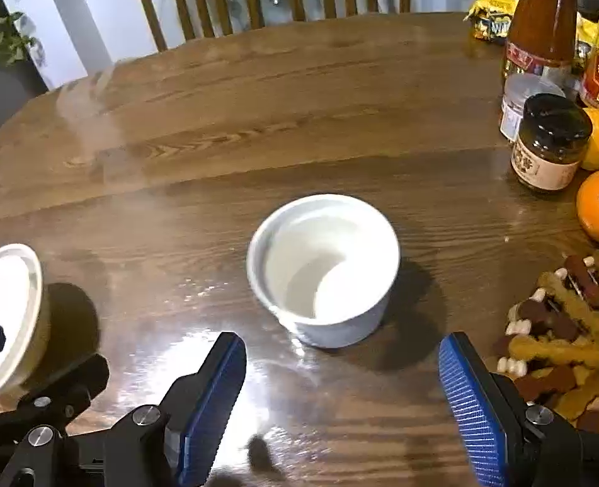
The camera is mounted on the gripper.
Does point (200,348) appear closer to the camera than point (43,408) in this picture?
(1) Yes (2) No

(2)

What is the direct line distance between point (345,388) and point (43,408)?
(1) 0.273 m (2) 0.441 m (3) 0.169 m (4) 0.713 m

(3)

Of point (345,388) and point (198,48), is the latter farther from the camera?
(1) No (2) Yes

(2)

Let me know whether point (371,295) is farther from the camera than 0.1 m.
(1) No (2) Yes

(2)

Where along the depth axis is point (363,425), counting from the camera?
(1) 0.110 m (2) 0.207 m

(2)

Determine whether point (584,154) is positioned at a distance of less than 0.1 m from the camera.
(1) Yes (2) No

(2)

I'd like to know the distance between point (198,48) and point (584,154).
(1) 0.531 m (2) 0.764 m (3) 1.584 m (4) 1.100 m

(1)

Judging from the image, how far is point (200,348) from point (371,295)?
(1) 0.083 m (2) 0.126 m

(2)

